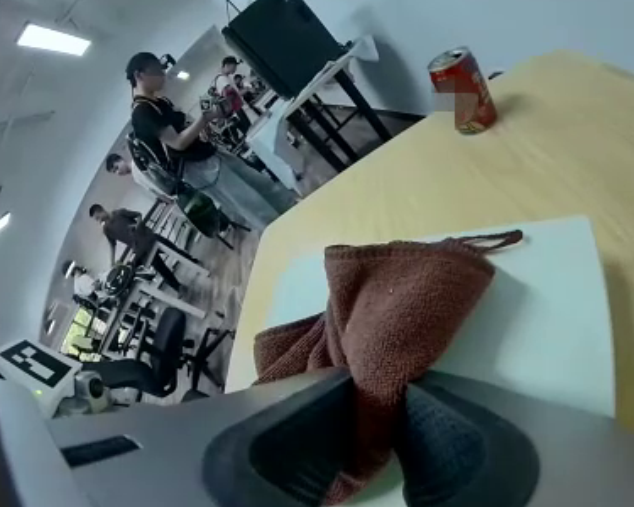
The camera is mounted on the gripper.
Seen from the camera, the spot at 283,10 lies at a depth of 960 millimetres.
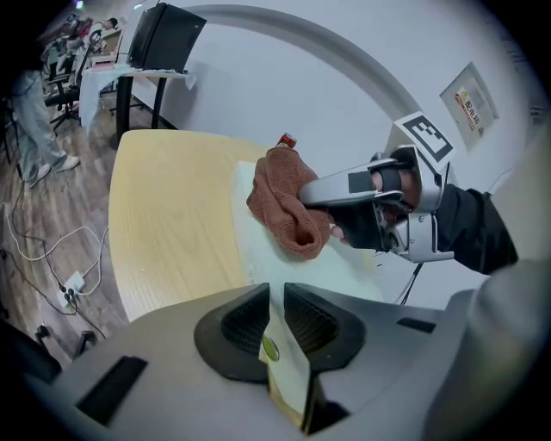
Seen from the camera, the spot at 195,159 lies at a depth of 217 millimetres.
